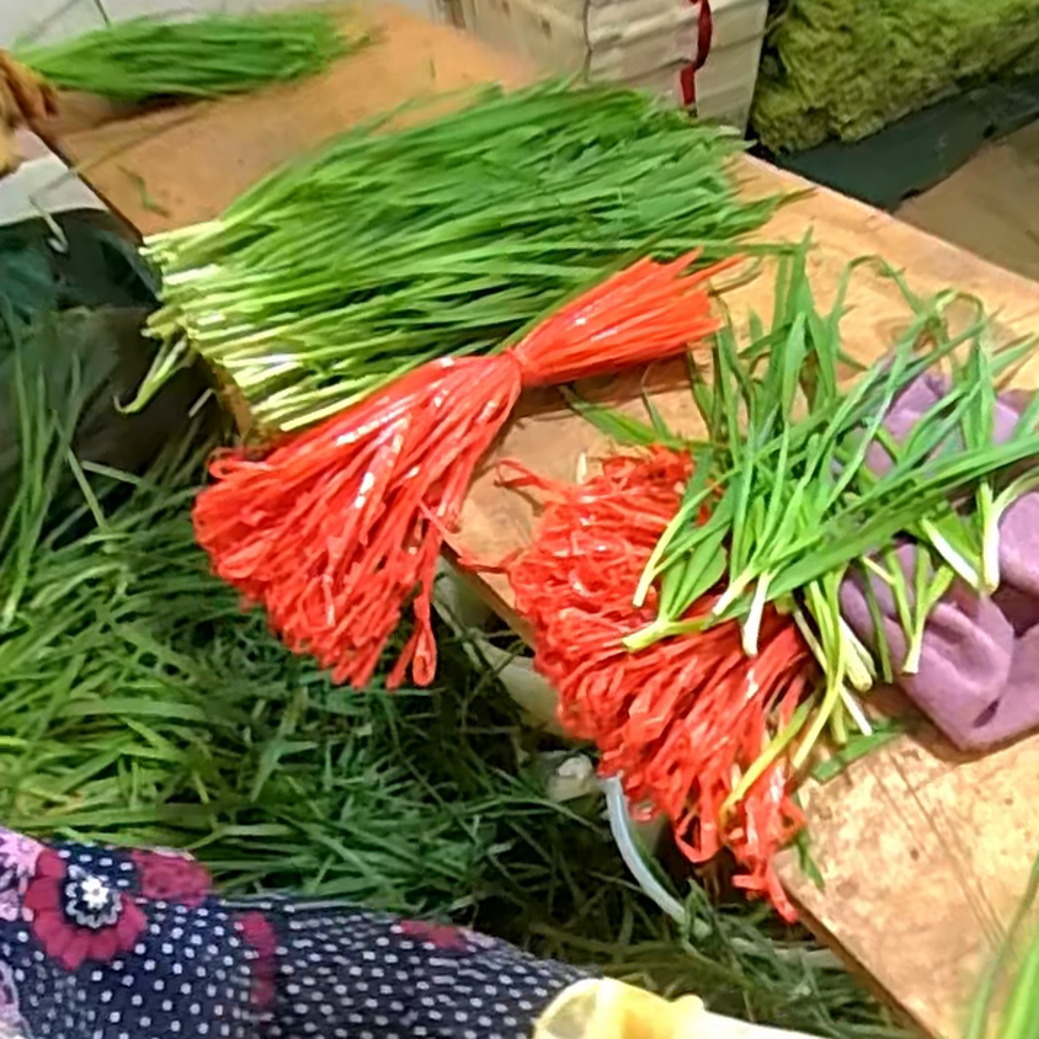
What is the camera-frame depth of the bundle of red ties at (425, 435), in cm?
55.2
